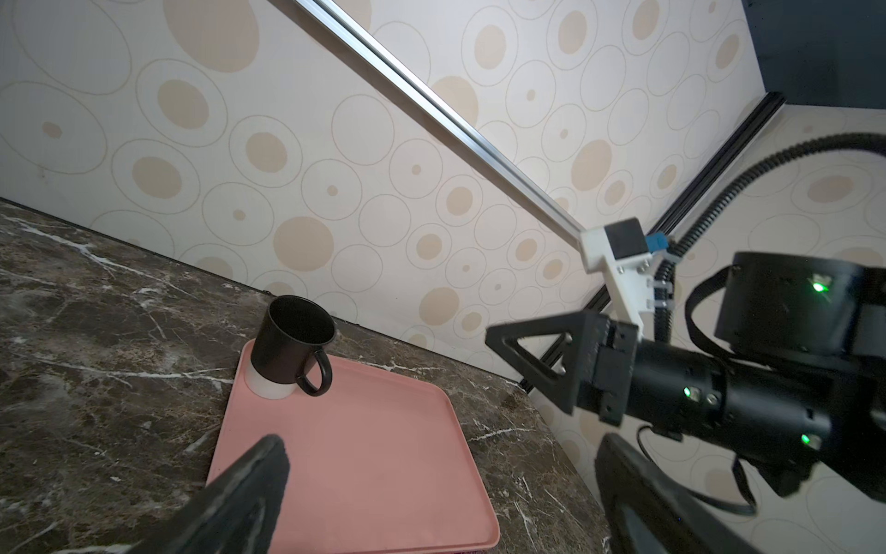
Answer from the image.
You point straight at the pink tray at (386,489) after moving seven centimetres to the left and thirty-two centimetres down.
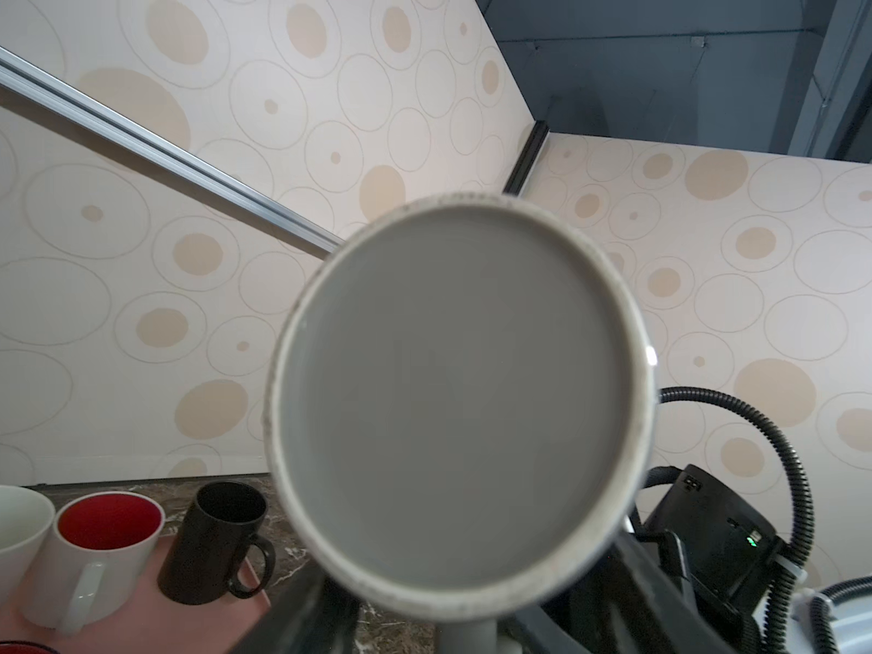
You point straight at the white mug at (94,573) after moving thirty-four centimetres to the left and twenty-four centimetres down.
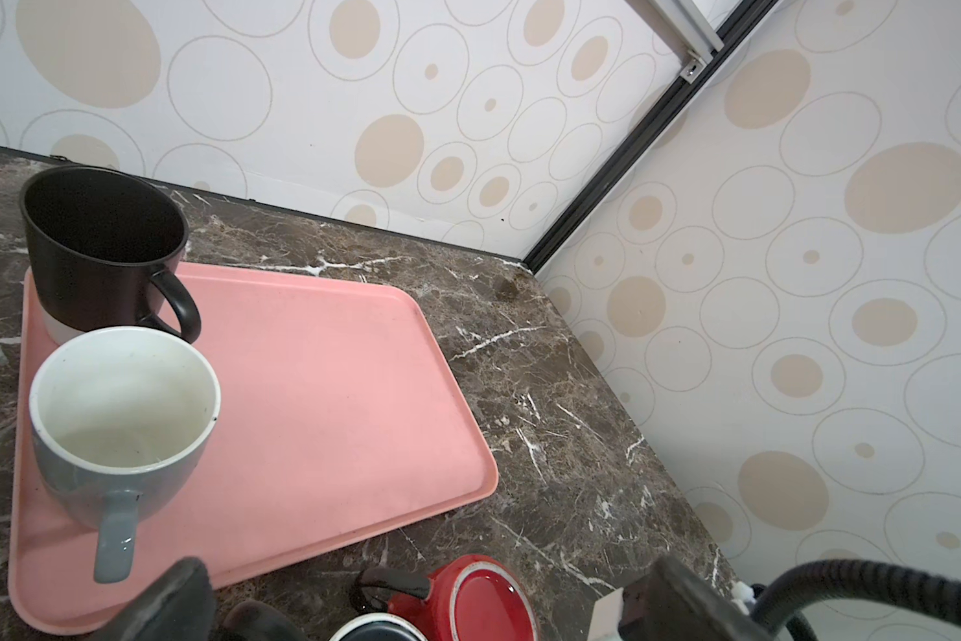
You point straight at the black mug at (104,229) after moving twenty-three centimetres to the left and one centimetre up.
